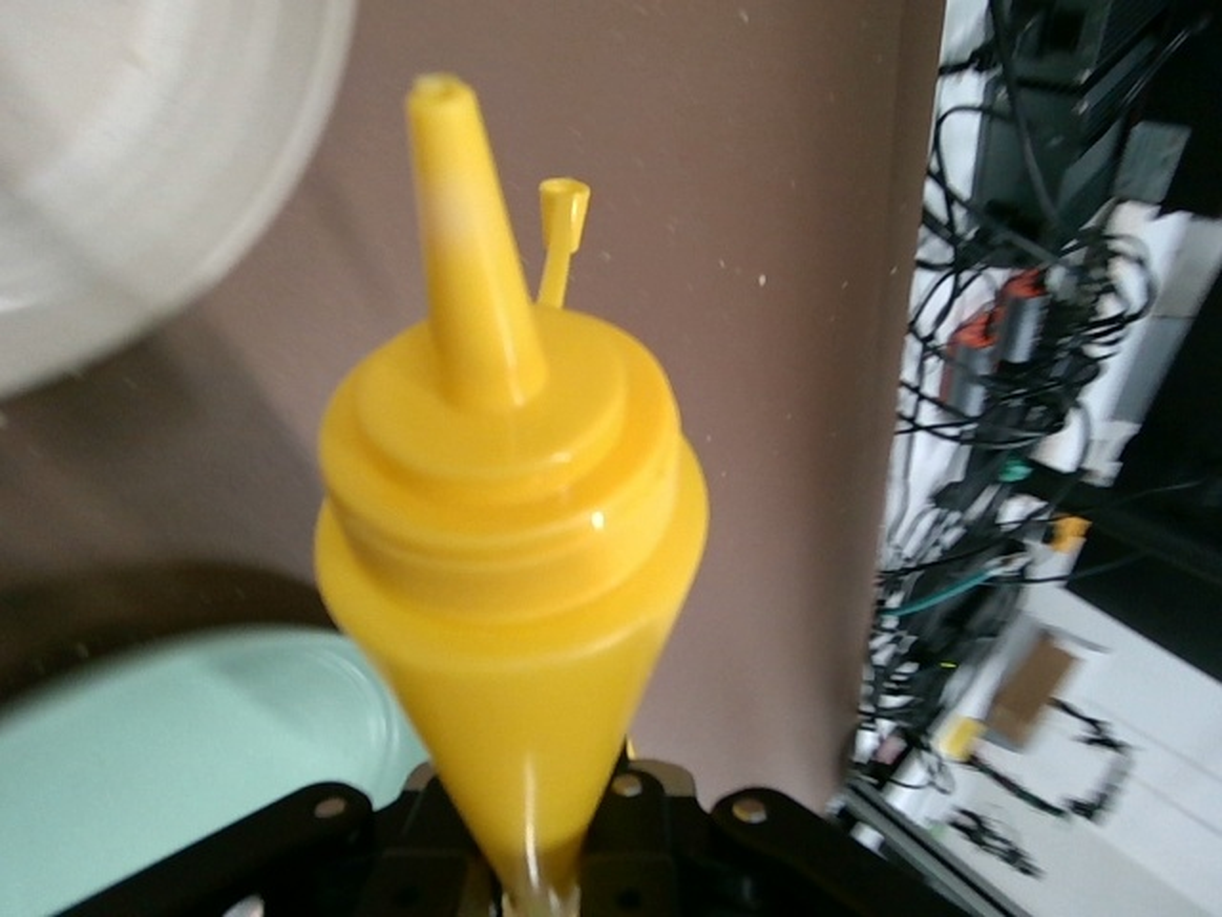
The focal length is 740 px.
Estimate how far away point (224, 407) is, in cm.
21.6
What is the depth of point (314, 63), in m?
0.17
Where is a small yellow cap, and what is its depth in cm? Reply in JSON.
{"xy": [558, 222], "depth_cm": 21.6}
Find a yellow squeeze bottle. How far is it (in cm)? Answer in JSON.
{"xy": [508, 574], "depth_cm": 7.7}
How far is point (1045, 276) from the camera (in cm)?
56.9
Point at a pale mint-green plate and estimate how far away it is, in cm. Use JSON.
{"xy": [170, 763], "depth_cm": 25.2}
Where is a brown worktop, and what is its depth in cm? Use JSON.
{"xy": [764, 287], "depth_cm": 37.7}
